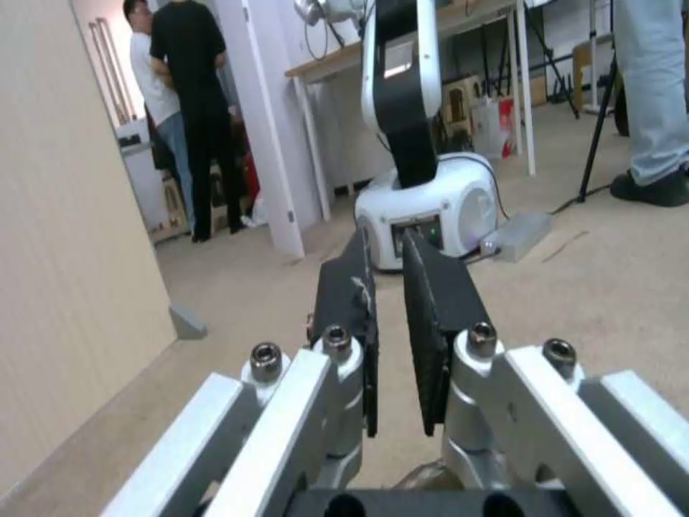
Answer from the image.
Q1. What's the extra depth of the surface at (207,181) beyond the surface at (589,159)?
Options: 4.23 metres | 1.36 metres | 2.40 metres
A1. 1.36 metres

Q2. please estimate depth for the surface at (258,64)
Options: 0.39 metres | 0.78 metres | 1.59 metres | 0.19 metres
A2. 1.59 metres

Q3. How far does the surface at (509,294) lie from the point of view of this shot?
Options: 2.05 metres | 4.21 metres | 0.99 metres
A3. 0.99 metres

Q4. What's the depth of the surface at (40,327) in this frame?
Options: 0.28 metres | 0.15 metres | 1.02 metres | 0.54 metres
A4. 1.02 metres

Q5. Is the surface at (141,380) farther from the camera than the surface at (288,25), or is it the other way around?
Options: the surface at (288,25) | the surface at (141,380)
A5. the surface at (288,25)

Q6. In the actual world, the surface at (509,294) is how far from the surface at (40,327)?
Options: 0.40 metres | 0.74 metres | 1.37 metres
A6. 1.37 metres

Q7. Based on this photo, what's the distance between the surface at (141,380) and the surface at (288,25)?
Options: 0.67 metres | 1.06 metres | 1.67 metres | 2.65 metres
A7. 1.67 metres

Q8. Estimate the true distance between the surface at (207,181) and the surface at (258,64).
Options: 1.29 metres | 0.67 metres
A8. 1.29 metres

